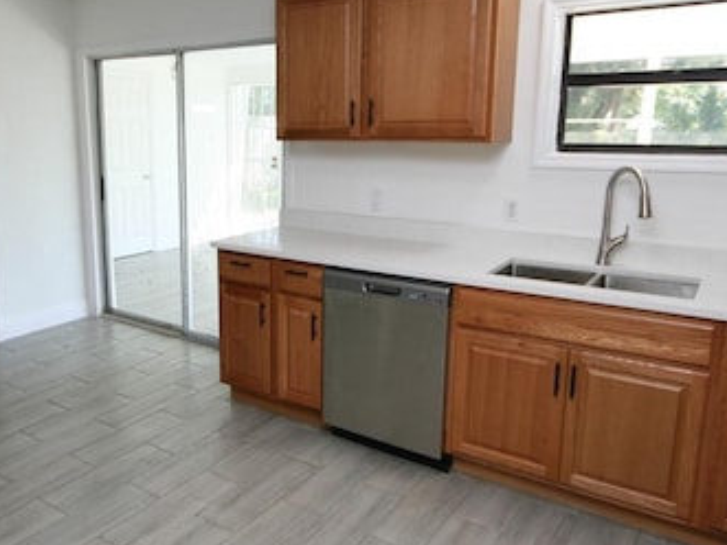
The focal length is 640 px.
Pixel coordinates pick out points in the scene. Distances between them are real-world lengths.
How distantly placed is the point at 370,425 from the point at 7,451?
1734 millimetres

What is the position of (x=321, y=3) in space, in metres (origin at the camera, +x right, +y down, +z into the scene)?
(-0.22, -1.33, 3.11)

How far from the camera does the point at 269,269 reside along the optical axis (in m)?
3.18

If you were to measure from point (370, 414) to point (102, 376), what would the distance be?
177 centimetres

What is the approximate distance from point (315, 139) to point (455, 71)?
2.72 ft

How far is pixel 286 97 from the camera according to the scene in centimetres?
332

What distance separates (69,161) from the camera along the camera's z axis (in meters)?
4.53

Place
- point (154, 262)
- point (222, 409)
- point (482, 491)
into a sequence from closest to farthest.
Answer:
point (482, 491), point (222, 409), point (154, 262)

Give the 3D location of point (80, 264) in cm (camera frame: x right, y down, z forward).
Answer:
(-227, -6, 478)

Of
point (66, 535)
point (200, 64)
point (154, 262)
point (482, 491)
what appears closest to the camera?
point (66, 535)

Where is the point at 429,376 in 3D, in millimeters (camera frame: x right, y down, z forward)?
(263, 449, 2872)

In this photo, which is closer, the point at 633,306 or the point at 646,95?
the point at 633,306

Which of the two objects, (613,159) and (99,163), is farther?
(99,163)

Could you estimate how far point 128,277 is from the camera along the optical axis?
5211 mm

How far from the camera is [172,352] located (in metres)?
4.21

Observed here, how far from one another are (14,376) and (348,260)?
2294mm

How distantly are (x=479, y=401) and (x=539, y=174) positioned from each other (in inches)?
42.8

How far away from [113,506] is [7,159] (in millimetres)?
2759

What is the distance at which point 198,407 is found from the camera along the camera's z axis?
3417mm

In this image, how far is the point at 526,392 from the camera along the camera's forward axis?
8.89 ft

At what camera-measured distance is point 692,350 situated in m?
2.41

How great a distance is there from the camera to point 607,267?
9.61ft
